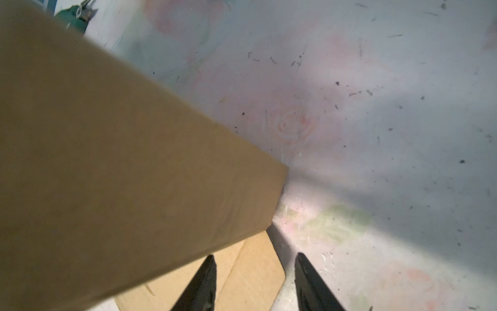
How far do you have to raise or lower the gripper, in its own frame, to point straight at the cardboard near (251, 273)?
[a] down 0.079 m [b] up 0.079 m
[a]
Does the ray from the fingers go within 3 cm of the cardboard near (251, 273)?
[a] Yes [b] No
[b]
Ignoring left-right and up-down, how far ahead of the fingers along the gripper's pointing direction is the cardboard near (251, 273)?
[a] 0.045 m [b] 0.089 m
[a]
